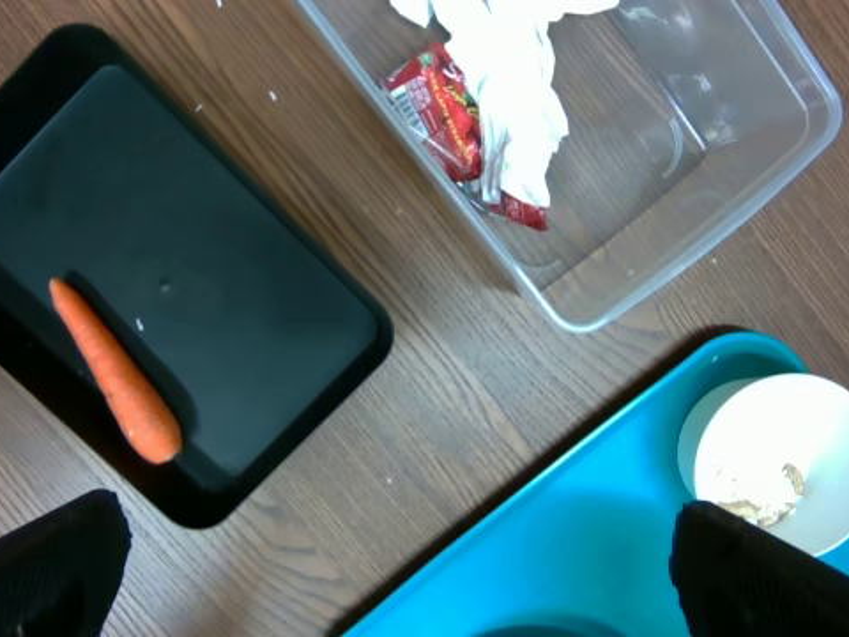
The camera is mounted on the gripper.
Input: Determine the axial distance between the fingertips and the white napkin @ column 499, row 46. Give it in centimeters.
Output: about 31.4 cm
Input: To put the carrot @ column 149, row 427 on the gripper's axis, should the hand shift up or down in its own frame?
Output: down
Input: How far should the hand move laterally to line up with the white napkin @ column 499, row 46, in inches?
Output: right by 2.3 in
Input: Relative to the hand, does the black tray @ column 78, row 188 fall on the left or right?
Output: left
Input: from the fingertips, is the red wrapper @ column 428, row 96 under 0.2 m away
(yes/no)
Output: no
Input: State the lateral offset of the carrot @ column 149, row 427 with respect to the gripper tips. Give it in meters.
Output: left by 0.160 m
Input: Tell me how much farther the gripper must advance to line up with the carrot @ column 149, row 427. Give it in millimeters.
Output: about 226 mm
